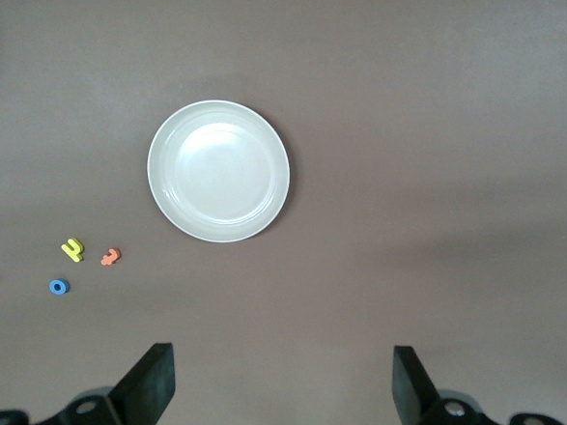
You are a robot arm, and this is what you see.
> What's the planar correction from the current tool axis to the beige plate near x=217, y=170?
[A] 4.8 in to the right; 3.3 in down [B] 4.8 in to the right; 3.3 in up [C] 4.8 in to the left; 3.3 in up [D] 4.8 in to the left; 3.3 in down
[C] 4.8 in to the left; 3.3 in up
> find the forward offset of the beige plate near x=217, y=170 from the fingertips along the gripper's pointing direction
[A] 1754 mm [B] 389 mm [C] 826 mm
[B] 389 mm
